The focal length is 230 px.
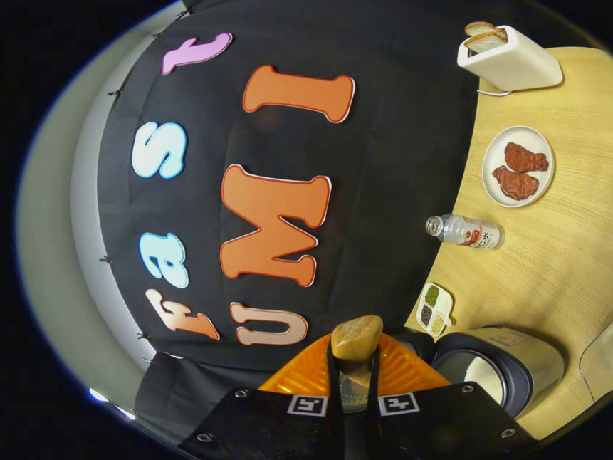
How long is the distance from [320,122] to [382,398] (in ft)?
2.03

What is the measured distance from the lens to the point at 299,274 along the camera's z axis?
69.2 cm

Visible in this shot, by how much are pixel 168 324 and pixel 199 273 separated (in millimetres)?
454

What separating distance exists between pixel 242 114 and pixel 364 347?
2.115 feet

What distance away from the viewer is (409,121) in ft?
1.70

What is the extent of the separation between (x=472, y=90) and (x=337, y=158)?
1.732 feet

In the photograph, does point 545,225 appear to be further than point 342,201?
No

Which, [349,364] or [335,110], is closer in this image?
[349,364]

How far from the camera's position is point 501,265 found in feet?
1.17

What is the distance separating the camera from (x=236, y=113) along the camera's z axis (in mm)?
534

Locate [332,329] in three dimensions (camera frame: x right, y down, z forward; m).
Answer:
(0.086, 0.429, 0.791)

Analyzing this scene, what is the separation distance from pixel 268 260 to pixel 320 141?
1.348ft

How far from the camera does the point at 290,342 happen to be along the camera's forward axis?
85.6cm

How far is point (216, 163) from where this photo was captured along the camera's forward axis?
58.5cm

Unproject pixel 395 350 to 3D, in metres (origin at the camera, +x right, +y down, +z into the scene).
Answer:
(0.046, 0.077, 0.103)

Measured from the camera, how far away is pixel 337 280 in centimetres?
70.3

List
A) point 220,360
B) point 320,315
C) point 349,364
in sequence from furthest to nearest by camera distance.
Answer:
point 220,360 → point 320,315 → point 349,364

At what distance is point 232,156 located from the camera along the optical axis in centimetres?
57.7

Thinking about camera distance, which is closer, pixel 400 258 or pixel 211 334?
pixel 400 258

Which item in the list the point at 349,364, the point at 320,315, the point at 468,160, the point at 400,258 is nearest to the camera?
the point at 349,364

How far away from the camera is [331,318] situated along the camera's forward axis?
0.77 m

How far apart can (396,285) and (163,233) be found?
2.697 ft

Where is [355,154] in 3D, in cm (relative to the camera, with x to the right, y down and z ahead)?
(12.4, -22.7, 56.6)
